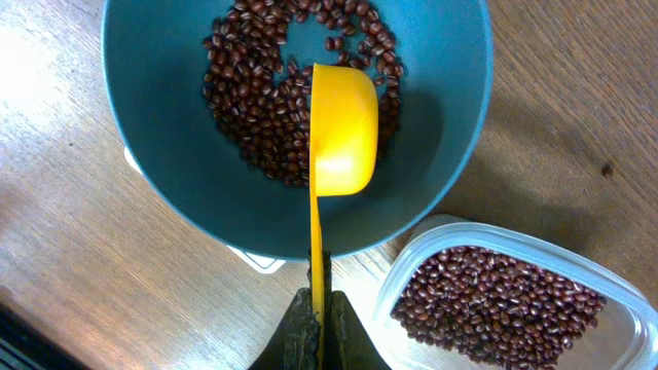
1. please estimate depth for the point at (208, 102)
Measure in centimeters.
20.6
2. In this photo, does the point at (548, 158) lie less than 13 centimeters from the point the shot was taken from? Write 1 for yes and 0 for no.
0
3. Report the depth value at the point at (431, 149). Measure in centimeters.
17.2
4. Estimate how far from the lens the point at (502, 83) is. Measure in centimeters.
22.4
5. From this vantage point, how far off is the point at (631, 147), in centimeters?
22.6
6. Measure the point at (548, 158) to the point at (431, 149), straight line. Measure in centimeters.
12.2
